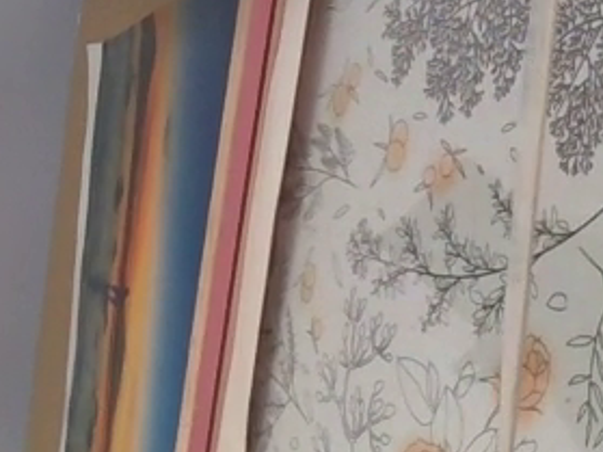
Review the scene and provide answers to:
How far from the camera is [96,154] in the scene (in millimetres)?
647

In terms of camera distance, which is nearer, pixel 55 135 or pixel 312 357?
pixel 312 357

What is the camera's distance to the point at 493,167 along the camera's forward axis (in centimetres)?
22.9

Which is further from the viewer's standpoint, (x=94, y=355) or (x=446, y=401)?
(x=94, y=355)

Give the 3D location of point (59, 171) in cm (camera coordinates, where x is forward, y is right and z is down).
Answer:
(77.5, -18.1, -3.9)

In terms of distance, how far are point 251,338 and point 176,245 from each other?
0.408 ft

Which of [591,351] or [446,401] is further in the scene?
[446,401]

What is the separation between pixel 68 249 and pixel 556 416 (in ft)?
1.841

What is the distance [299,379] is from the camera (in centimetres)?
32.4

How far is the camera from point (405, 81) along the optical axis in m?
0.278

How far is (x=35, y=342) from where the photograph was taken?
797 millimetres

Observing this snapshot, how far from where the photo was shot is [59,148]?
2.780ft

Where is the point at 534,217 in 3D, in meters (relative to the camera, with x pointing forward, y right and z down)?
(0.211, 0.054, -0.002)

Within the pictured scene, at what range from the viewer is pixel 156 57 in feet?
1.742

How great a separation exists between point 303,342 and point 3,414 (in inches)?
23.27

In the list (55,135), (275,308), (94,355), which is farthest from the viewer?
(55,135)

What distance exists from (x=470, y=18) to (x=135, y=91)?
0.346m

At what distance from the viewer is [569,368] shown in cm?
19.3

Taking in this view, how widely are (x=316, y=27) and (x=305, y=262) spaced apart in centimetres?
8.5

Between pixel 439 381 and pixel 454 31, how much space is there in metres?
0.095

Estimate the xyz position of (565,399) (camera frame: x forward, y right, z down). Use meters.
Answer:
(0.193, 0.057, 0.037)

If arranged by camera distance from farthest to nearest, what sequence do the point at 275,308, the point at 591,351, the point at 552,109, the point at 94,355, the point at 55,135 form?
the point at 55,135 > the point at 94,355 > the point at 275,308 > the point at 552,109 > the point at 591,351

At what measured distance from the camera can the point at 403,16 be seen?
0.934 ft
